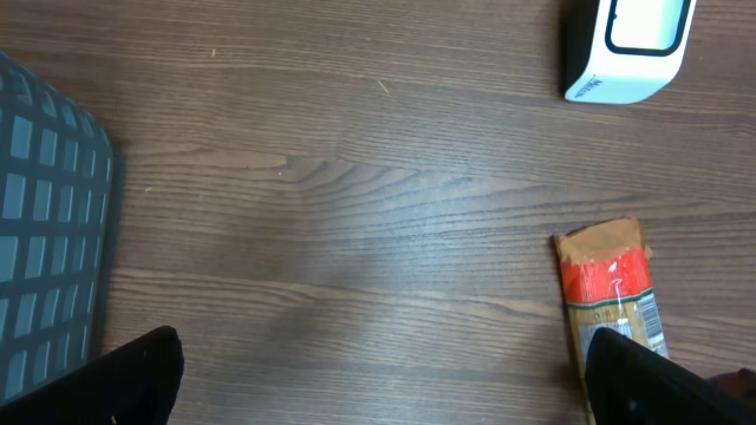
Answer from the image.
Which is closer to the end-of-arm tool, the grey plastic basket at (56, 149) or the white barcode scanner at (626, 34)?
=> The grey plastic basket.
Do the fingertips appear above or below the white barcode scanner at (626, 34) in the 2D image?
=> Below.
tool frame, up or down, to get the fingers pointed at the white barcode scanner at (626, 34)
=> Up.
